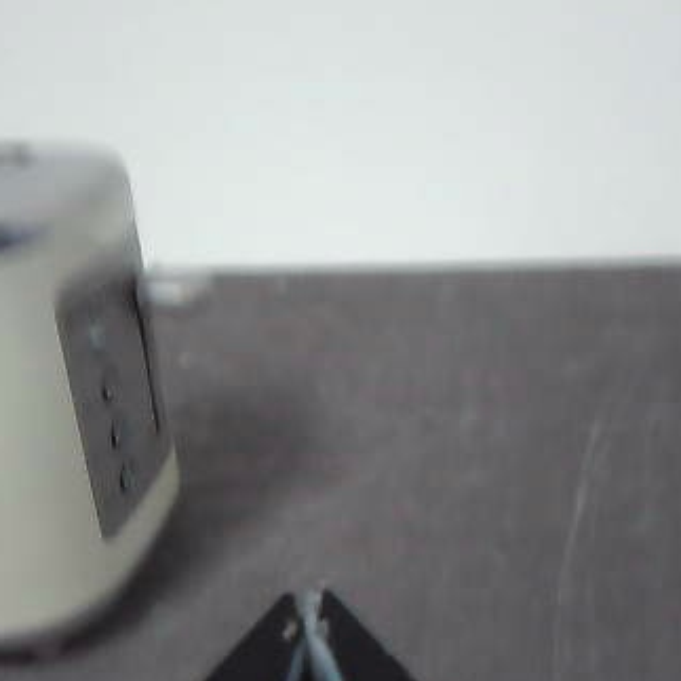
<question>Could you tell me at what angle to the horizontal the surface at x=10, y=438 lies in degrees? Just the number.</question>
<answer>90</answer>
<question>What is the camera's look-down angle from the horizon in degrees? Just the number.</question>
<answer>23</answer>
